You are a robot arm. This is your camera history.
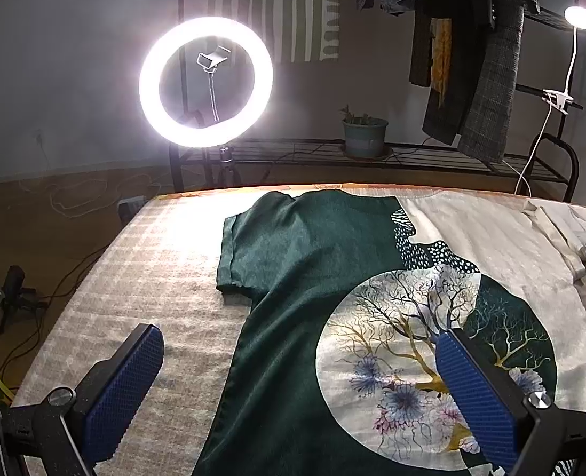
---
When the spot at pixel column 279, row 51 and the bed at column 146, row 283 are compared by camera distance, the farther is the spot at pixel column 279, row 51.
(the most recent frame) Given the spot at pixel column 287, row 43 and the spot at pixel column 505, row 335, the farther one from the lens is the spot at pixel column 287, row 43.
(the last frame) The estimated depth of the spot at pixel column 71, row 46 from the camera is 1217 mm.
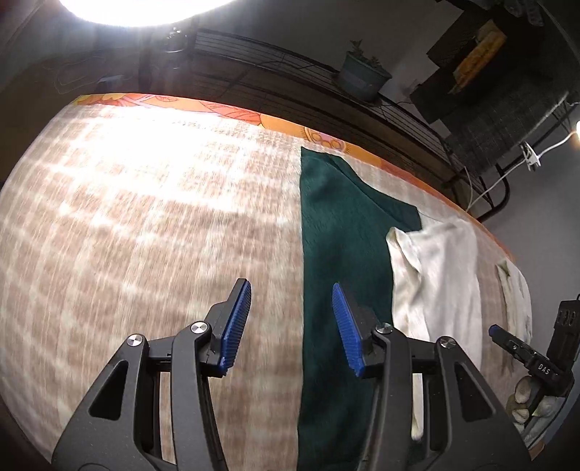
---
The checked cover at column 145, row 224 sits 135 mm from the camera.
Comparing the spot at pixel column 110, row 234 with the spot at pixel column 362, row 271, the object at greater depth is the spot at pixel column 362, row 271.
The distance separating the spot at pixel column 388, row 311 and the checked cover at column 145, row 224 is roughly 201 mm.
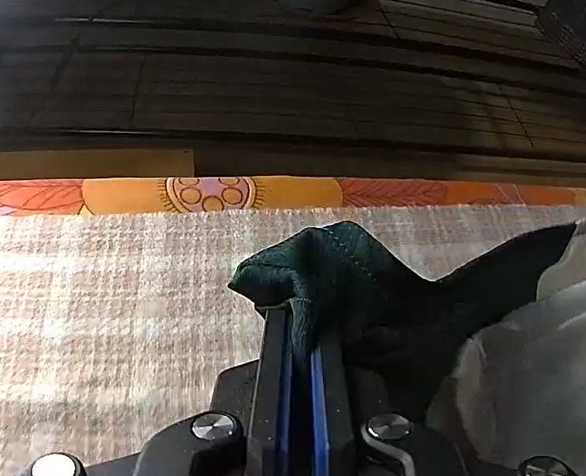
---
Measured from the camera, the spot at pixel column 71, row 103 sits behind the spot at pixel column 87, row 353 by 554 mm.
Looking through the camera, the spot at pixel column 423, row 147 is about 875 mm away.
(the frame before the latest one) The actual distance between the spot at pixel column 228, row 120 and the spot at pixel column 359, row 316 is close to 215 mm.
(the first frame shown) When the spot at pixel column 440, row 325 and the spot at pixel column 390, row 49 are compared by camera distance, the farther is the spot at pixel column 390, row 49.
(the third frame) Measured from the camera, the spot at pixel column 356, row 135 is 860 mm away.
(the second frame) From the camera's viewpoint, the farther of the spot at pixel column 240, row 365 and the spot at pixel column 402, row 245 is the spot at pixel column 402, row 245.
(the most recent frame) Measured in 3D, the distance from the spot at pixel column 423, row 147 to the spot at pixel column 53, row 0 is 683 mm.
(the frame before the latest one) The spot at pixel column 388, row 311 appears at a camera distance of 164 mm.
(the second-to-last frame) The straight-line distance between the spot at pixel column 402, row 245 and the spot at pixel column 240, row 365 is 178 mm.
